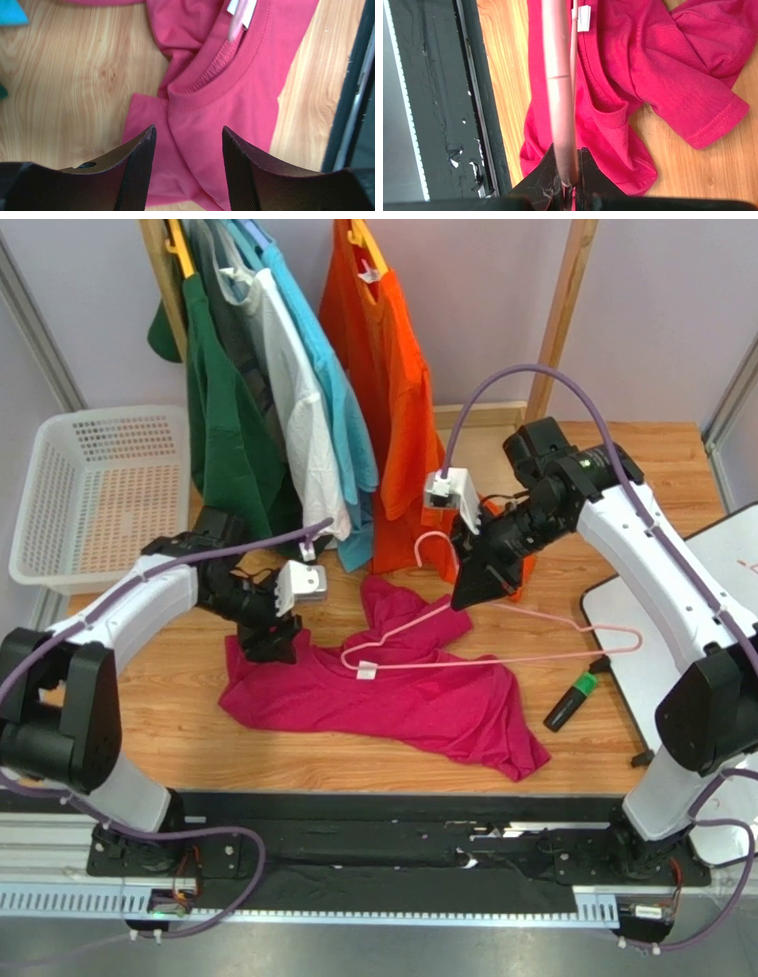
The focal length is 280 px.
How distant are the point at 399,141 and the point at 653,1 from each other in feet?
1.438

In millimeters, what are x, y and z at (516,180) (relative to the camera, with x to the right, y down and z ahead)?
(-77, 107, 395)

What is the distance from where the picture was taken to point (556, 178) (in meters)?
0.096

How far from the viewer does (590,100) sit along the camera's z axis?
28.8cm

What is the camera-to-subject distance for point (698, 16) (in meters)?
0.283

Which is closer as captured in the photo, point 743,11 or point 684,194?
point 743,11

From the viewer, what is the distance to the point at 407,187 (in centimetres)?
46.2

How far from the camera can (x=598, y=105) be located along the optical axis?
0.295 metres

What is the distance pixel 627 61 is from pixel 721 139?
0.450ft

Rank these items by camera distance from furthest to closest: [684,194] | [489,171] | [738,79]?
[489,171] > [684,194] > [738,79]

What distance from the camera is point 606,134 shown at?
292 mm

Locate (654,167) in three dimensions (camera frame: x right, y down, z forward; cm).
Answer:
(9.8, 7.2, 32.1)

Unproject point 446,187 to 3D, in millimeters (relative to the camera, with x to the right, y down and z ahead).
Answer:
(-195, 130, 434)

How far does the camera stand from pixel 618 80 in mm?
299

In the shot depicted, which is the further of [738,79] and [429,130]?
[429,130]

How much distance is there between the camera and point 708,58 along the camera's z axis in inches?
11.10

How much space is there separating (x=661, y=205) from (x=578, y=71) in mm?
283

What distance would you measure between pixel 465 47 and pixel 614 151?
0.270 metres

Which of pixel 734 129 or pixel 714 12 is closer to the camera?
pixel 714 12

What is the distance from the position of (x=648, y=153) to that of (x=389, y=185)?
439 mm

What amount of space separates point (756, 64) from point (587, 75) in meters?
0.178

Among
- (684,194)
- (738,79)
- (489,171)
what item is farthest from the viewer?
(489,171)

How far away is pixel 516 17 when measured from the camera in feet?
1.257
